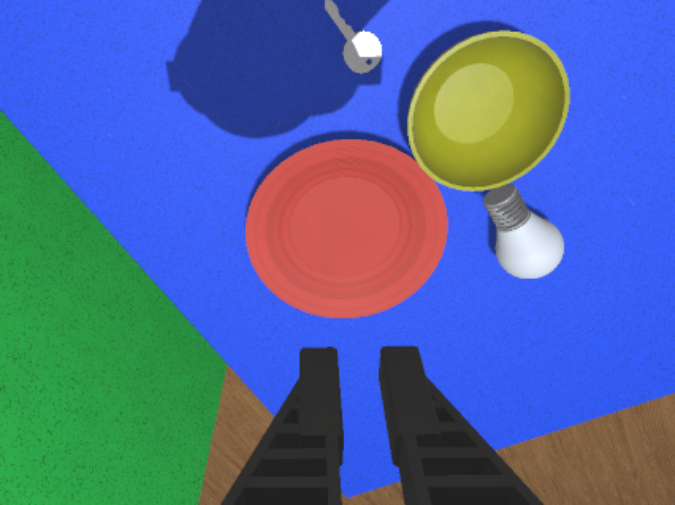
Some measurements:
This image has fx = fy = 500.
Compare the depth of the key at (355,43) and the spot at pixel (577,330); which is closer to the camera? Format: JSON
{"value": "key at (355,43)"}
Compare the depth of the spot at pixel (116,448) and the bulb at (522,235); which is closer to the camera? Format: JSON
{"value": "bulb at (522,235)"}
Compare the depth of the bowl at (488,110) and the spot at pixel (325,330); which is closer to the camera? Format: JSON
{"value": "bowl at (488,110)"}
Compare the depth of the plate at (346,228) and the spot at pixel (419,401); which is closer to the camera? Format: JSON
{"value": "spot at pixel (419,401)"}
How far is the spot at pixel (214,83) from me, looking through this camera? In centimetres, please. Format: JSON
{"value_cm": 36.3}
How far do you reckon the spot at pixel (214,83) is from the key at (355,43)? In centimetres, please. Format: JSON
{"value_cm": 10.2}
